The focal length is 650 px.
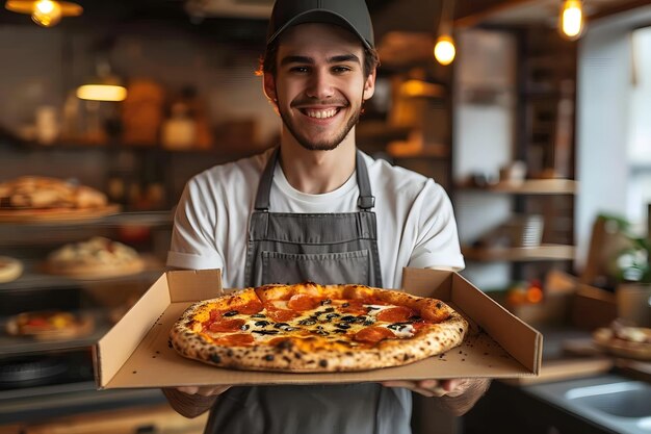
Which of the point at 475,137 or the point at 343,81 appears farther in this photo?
the point at 475,137

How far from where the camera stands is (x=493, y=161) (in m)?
6.26

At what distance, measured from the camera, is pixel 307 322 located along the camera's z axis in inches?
73.5

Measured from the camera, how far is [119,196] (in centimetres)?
547

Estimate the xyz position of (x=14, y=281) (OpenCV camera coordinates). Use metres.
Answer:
(-1.76, 0.36, 3.69)

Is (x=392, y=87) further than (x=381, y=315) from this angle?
Yes

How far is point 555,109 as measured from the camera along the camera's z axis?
19.7ft

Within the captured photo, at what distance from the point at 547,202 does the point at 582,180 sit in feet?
1.31

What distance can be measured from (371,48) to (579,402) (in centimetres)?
212

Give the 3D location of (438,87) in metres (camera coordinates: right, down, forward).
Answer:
(1.03, -1.18, 5.95)

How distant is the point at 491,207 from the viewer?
628 cm

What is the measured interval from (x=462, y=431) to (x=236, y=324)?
282cm

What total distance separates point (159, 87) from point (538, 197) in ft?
12.0

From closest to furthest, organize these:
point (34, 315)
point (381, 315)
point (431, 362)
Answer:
point (431, 362), point (381, 315), point (34, 315)

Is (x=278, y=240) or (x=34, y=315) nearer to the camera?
(x=278, y=240)

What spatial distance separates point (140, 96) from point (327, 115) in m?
3.82

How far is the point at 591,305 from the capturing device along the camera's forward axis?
4.43 metres

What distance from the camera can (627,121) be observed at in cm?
597

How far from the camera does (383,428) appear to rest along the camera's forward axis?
6.29 feet

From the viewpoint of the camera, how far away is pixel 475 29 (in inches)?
238

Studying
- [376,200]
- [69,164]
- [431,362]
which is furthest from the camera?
[69,164]

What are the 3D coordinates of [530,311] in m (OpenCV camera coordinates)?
(1.43, 0.66, 4.54)

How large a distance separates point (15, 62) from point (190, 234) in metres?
3.90
